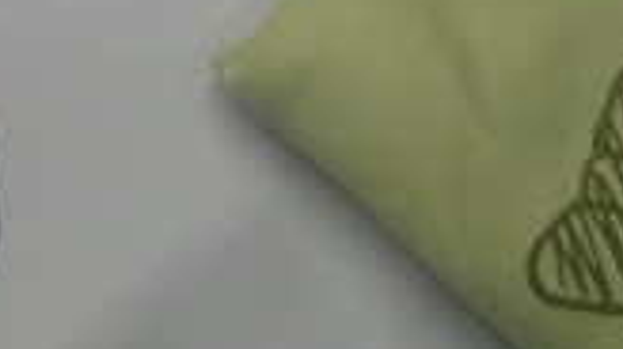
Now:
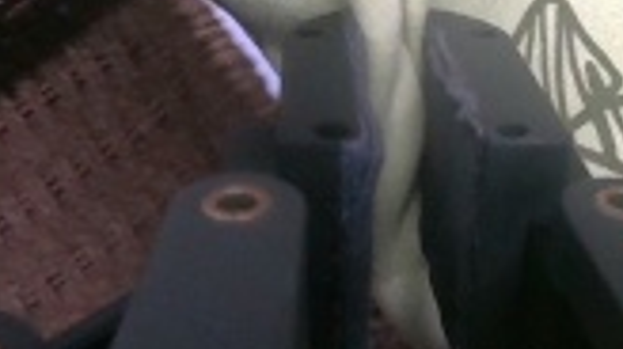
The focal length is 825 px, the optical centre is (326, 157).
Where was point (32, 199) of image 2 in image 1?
out of view
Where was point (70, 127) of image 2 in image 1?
out of view
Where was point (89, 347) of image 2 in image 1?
on the gripper
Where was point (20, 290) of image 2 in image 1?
out of view
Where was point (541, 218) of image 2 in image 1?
on the gripper
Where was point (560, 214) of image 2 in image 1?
on the gripper
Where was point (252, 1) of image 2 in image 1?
moved
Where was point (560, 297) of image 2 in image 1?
on the gripper
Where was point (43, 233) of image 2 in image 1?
out of view
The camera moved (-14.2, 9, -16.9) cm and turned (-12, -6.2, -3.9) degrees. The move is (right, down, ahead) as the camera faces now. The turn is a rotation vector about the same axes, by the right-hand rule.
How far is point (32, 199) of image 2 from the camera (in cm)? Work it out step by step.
In image 1: out of view, so can't triangulate
Estimated depth ≈ 29.8 cm
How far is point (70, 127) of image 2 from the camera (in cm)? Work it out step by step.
In image 1: out of view, so can't triangulate
Estimated depth ≈ 30.2 cm
